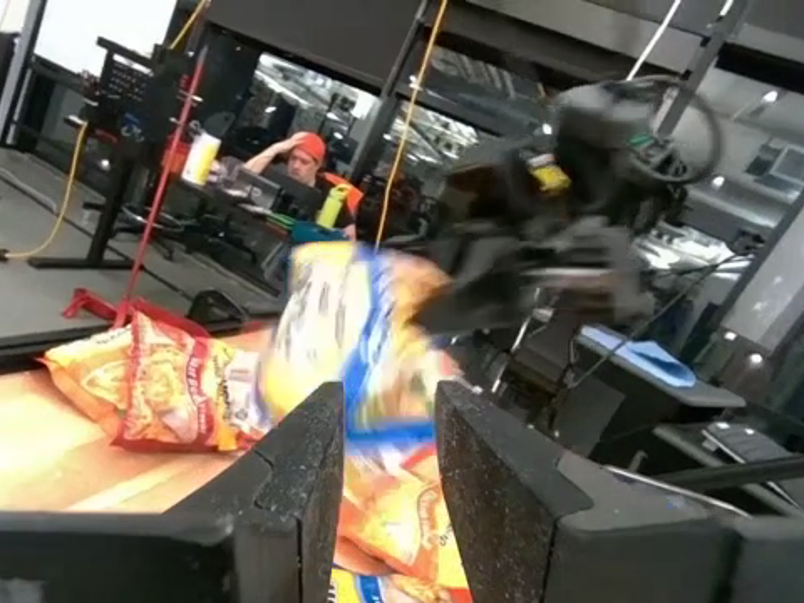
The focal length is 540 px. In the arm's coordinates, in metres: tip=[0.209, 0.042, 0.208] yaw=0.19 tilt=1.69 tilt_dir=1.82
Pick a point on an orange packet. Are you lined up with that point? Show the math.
Orange packet: at (158, 386)
Going straight down, the gripper lands: below the image
Gap right in the image ≈ -0.089 m
Gap up in the image ≈ 0.302 m
Image right, in the arm's axes = (cos(yaw), sin(yaw)) = (cos(0.19), sin(0.19)) = (0.982, 0.189)
Image up, in the arm's axes = (-sin(yaw), cos(yaw)) = (-0.189, 0.982)
Move = gap right × image right + gap up × image up = -0.089 × (0.982, 0.189) + 0.302 × (-0.189, 0.982) = (-0.144, 0.280) m
Target = tip + move = (0.209, 0.042) + (-0.144, 0.280) = (0.065, 0.322) m
Length of the move = √((-0.144)² + 0.280²) = 0.315 m
Lined up (within 0.02 m)? 0.315 ≥ 0.02, so no
